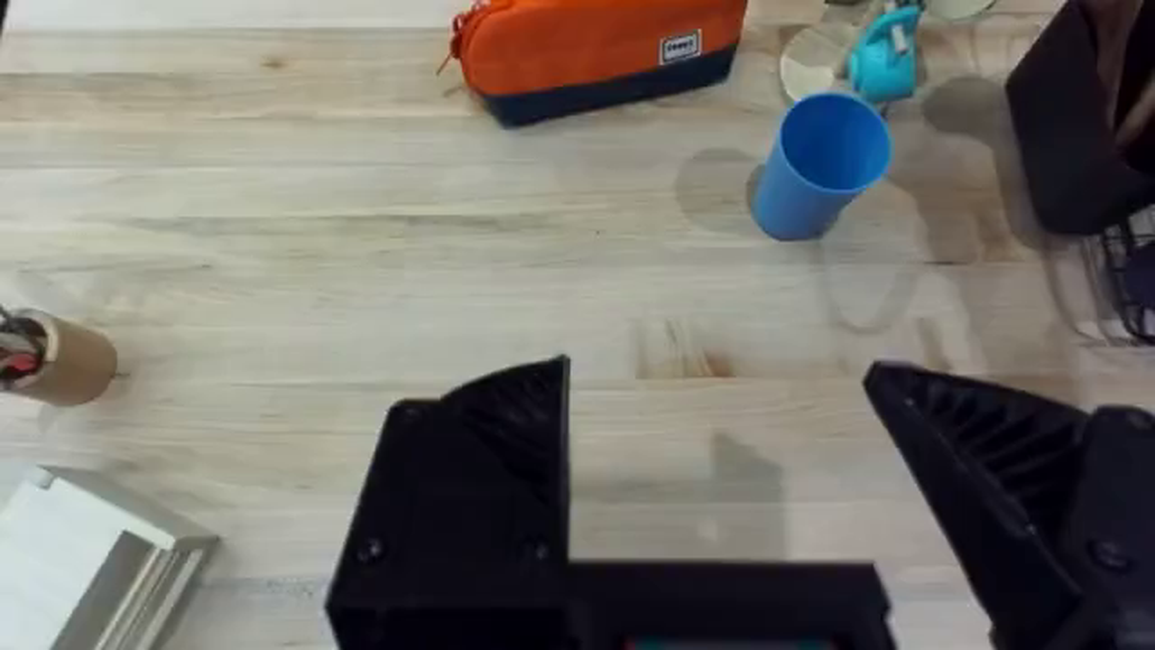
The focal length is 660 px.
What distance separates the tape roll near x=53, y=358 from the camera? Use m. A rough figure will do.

It's roughly 0.46 m from the lens.

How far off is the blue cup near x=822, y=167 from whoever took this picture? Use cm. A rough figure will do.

Around 51 cm.

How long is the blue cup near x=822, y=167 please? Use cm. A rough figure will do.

I'd say 11 cm.

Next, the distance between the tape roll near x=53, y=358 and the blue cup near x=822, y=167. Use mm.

Roughly 574 mm in a straight line.

